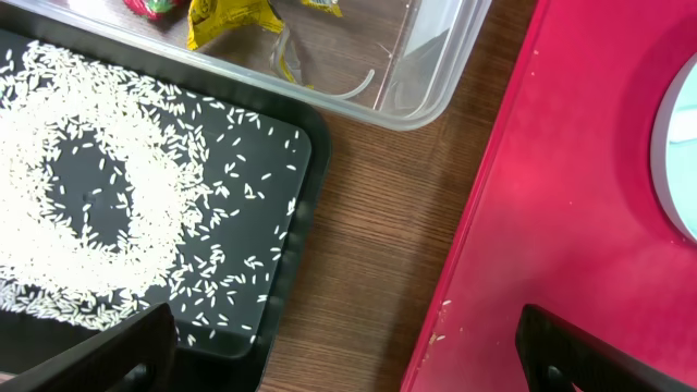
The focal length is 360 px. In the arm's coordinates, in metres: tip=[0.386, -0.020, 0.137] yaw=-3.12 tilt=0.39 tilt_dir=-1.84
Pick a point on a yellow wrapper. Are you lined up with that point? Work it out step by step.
Yellow wrapper: at (214, 22)
Spot straight below the gripper: (322, 228)
Gap right in the picture ≈ -0.058 m
Gap up in the picture ≈ 0.114 m
Picture right, in the arm's axes = (cos(yaw), sin(yaw)) = (cos(-3.12), sin(-3.12)) = (-1.000, -0.022)
Picture up, in the arm's axes = (-sin(yaw), cos(yaw)) = (0.022, -1.000)
Move = gap right × picture right + gap up × picture up = -0.058 × (-1.000, -0.022) + 0.114 × (0.022, -1.000) = (0.061, -0.113) m
Goal = tip + move = (0.386, -0.020) + (0.061, -0.113) = (0.447, -0.133) m
Length of the move = √(0.061² + (-0.113)²) = 0.128 m
Lined up (within 0.02 m)? 0.128 ≥ 0.02, so no
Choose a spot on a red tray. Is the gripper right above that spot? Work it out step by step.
Red tray: at (570, 245)
Spot straight below the gripper: (322, 228)
Gap right in the picture ≈ 0.185 m
Gap up in the picture ≈ -0.015 m
Picture right, in the arm's axes = (cos(yaw), sin(yaw)) = (cos(-3.12), sin(-3.12)) = (-1.000, -0.022)
Picture up, in the arm's axes = (-sin(yaw), cos(yaw)) = (0.022, -1.000)
Move = gap right × picture right + gap up × picture up = 0.185 × (-1.000, -0.022) + (-0.015) × (0.022, -1.000) = (-0.185, 0.011) m
Goal = tip + move = (0.386, -0.020) + (-0.185, 0.011) = (0.201, -0.009) m
Length of the move = √((-0.185)² + 0.011²) = 0.185 m
Lined up (within 0.02 m)? 0.185 ≥ 0.02, so no
